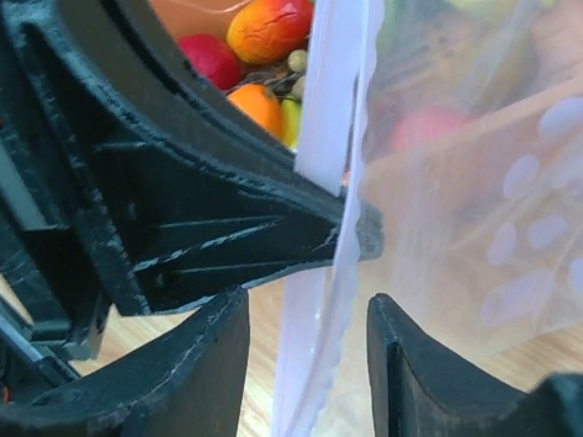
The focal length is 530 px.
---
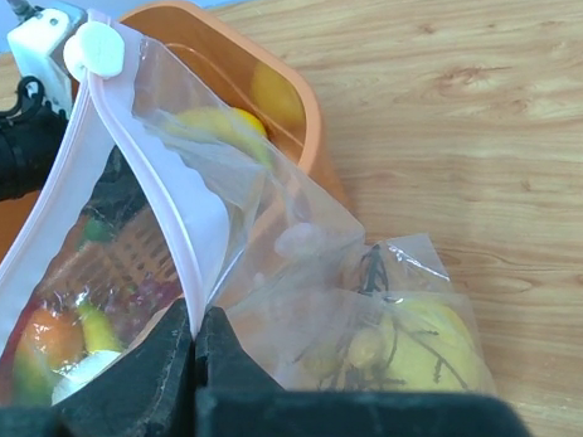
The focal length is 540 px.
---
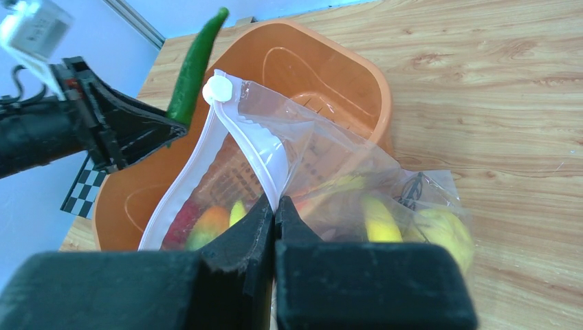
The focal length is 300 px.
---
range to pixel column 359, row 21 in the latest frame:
0.56 metres
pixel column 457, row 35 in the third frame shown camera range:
0.45 metres
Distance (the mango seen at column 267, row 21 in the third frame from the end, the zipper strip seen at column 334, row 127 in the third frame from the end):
0.32 metres
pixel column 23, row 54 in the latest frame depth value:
0.22 metres
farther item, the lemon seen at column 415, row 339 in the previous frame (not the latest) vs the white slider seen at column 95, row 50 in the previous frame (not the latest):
The lemon
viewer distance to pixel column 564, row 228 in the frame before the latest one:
0.42 metres
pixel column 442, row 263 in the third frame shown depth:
0.03 metres
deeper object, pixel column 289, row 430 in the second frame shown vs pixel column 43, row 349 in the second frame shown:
Pixel column 43, row 349 in the second frame shown
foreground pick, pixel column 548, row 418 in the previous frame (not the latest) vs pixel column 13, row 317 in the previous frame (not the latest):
Pixel column 13, row 317 in the previous frame (not the latest)
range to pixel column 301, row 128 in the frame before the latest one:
0.41 metres
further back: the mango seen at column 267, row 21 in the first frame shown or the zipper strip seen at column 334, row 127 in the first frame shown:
The mango
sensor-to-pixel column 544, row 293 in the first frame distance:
0.36 metres
